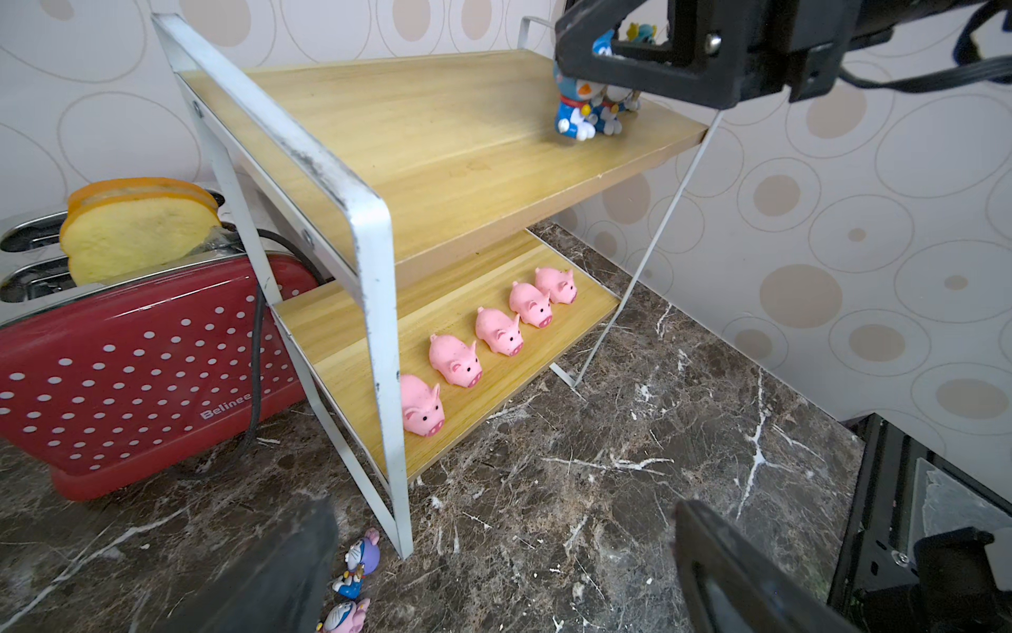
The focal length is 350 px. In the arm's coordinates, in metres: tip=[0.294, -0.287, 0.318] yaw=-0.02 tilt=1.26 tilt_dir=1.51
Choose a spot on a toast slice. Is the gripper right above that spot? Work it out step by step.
Toast slice: pixel (136, 231)
Where the gripper would land: below the picture
Error right in the picture ≈ -0.284 m
Error up in the picture ≈ 0.215 m
Picture right, in the arm's axes = (cos(yaw), sin(yaw)) = (cos(-0.02), sin(-0.02)) = (1.000, -0.020)
Picture up, in the arm's axes = (-sin(yaw), cos(yaw)) = (0.020, 1.000)
Move = error right * picture right + error up * picture up = -0.284 * (1.000, -0.020) + 0.215 * (0.020, 1.000) = (-0.280, 0.221) m
Target = tip + move = (0.294, -0.287) + (-0.280, 0.221) = (0.014, -0.066) m
Length of the move = sqrt((-0.280)^2 + 0.221^2) = 0.357 m
Lined up (within 0.02 m)? 0.357 >= 0.02, so no
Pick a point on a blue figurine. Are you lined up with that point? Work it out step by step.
Blue figurine: pixel (570, 109)
Where the gripper would land: below the picture
Error right in the picture ≈ 0.030 m
Error up in the picture ≈ 0.173 m
Picture right, in the arm's axes = (cos(yaw), sin(yaw)) = (cos(-0.02), sin(-0.02)) = (1.000, -0.020)
Picture up, in the arm's axes = (-sin(yaw), cos(yaw)) = (0.020, 1.000)
Move = error right * picture right + error up * picture up = 0.030 * (1.000, -0.020) + 0.173 * (0.020, 1.000) = (0.033, 0.172) m
Target = tip + move = (0.294, -0.287) + (0.033, 0.172) = (0.327, -0.115) m
Length of the move = sqrt(0.033^2 + 0.172^2) = 0.175 m
Lined up (within 0.02 m)? 0.175 >= 0.02, so no
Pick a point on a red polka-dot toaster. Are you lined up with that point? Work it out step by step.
Red polka-dot toaster: pixel (136, 372)
Where the gripper would land: below the picture
Error right in the picture ≈ -0.279 m
Error up in the picture ≈ 0.142 m
Picture right, in the arm's axes = (cos(yaw), sin(yaw)) = (cos(-0.02), sin(-0.02)) = (1.000, -0.020)
Picture up, in the arm's axes = (-sin(yaw), cos(yaw)) = (0.020, 1.000)
Move = error right * picture right + error up * picture up = -0.279 * (1.000, -0.020) + 0.142 * (0.020, 1.000) = (-0.276, 0.148) m
Target = tip + move = (0.294, -0.287) + (-0.276, 0.148) = (0.018, -0.139) m
Length of the move = sqrt((-0.276)^2 + 0.148^2) = 0.313 m
Lined up (within 0.02 m)? 0.313 >= 0.02, so no
